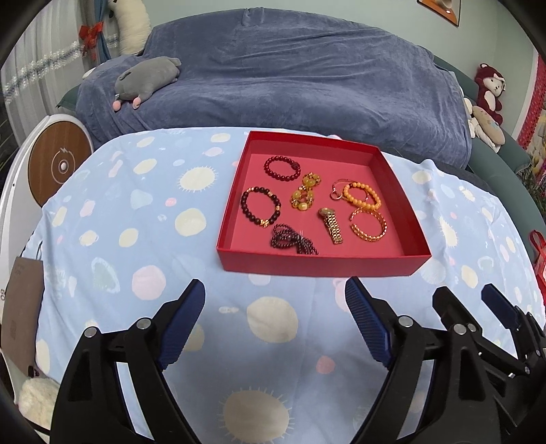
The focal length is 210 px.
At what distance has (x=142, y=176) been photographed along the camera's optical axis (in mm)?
333

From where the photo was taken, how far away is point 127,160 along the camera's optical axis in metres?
0.369

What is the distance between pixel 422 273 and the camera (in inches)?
9.15

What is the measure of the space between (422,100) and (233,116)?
1.130 meters

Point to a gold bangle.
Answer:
[369,225]

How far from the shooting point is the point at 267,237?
0.261 metres

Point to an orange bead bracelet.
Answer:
(362,195)

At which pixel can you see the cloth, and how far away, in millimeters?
(143, 239), 246 millimeters

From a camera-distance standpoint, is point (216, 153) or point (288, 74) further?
point (288, 74)

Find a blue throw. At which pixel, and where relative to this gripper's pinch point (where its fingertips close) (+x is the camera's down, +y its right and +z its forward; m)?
(290,79), offset (-0.795, 0.091, 0.799)

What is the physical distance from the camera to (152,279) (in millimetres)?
212

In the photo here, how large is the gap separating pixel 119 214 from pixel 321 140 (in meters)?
0.366

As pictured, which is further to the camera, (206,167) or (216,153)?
(216,153)

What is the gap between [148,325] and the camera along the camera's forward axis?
0.067m

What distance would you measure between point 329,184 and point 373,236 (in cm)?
11.5

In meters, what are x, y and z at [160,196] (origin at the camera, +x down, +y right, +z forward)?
(-0.041, -0.180, 0.300)

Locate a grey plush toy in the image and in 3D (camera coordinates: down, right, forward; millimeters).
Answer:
(147, 80), at (-710, -635, 734)

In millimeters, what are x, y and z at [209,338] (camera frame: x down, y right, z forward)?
(115, -63, 179)

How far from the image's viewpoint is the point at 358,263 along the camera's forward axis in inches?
7.92

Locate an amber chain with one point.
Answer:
(305, 195)

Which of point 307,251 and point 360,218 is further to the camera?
point 360,218

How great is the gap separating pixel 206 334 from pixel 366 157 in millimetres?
387

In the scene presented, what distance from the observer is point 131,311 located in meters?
0.182
